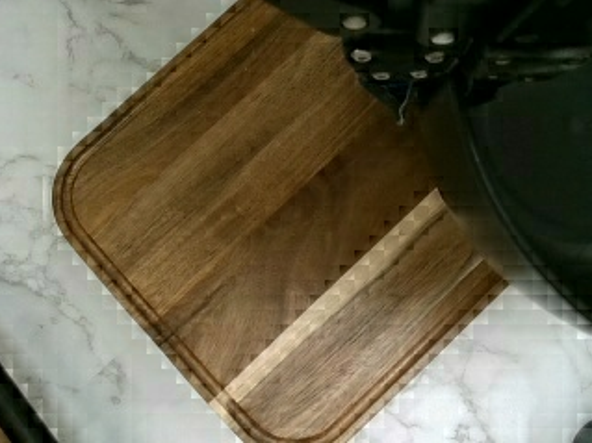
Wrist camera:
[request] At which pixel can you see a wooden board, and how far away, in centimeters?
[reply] 262,240, 45.0 cm
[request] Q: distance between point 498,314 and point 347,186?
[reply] About 15.2 cm, straight-line.
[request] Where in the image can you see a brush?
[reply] I can't see the brush here.
